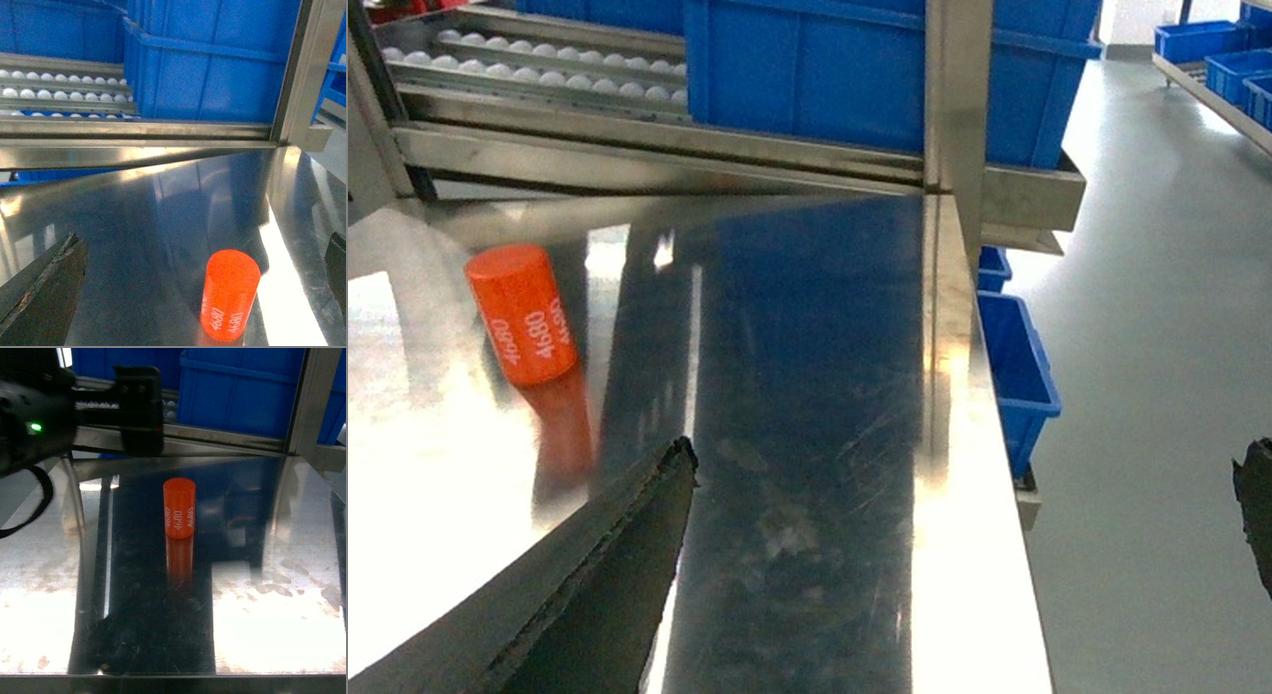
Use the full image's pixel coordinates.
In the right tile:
Question: How much does the wrist need to advance for the fingertips to be even with the capacitor at (522, 312) in cm? No need to be exact. Just the number.
Answer: 29

Question: If you want to line up with the capacitor at (522, 312), is it a left or a right move?
Answer: left

